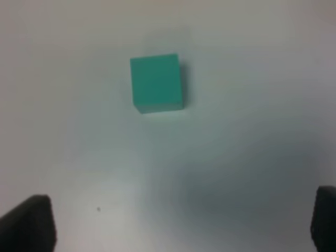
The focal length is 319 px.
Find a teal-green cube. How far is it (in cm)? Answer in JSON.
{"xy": [156, 82], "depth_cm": 26.1}
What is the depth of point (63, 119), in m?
0.300
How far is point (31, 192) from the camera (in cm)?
28.9
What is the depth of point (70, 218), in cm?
28.3
